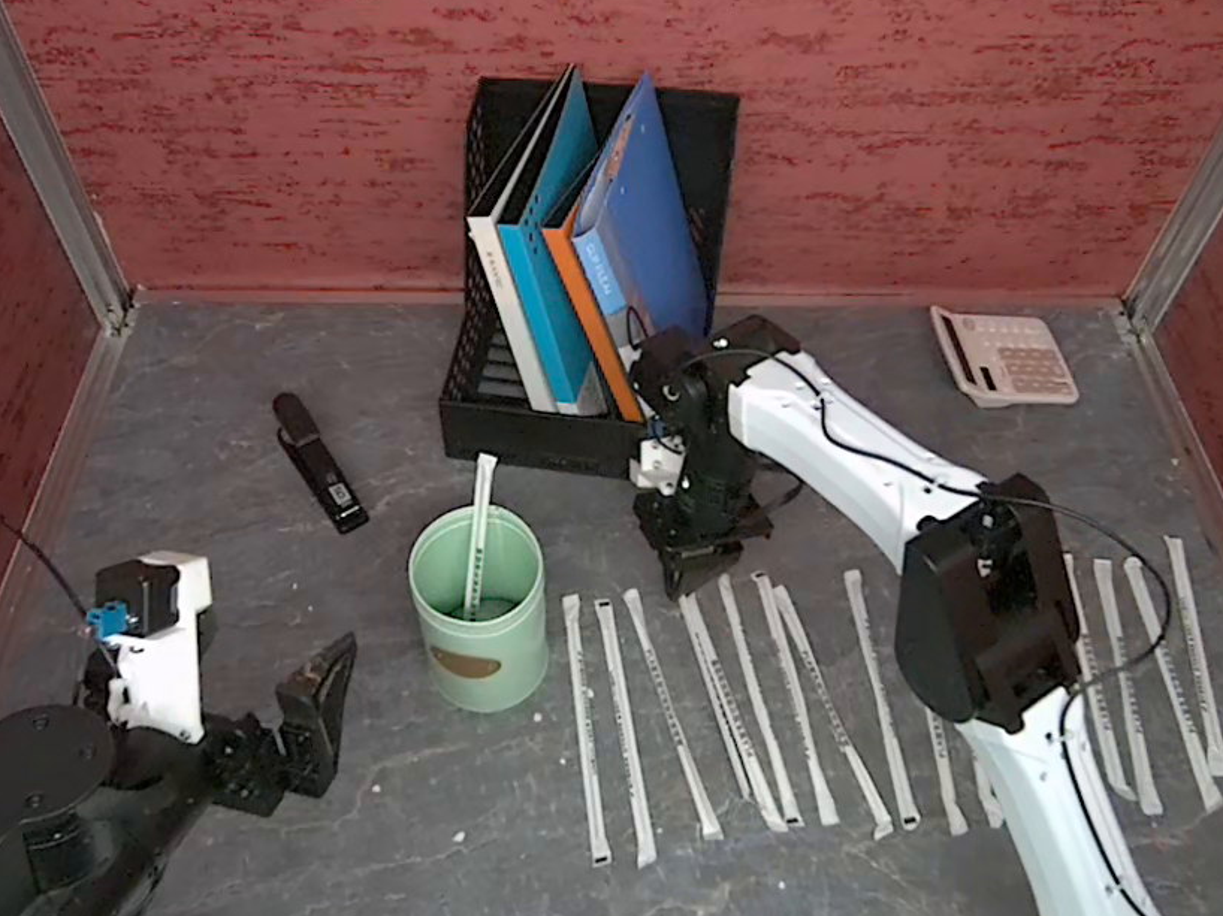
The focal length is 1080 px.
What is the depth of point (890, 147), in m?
1.098
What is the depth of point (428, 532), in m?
0.860
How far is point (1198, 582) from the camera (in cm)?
100.3
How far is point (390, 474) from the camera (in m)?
1.078
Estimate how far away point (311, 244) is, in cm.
121.0
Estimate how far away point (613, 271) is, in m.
0.894
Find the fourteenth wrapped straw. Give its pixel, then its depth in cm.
(621, 718), 91.8 cm
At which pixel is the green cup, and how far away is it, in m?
(485, 662), 0.855 m
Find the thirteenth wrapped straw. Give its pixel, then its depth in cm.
(697, 776), 88.9 cm
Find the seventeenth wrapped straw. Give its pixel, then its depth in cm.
(488, 465), 85.4 cm
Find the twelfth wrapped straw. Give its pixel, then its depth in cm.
(1177, 568), 101.3 cm
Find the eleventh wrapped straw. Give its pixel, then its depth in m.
(1104, 577), 1.007 m
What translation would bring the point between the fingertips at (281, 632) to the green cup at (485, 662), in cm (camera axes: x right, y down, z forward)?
10.3, 6.8, 20.9
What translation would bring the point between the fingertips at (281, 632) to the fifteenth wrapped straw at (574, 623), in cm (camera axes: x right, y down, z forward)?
17.3, 6.2, 32.9
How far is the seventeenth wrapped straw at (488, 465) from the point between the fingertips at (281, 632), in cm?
24.9
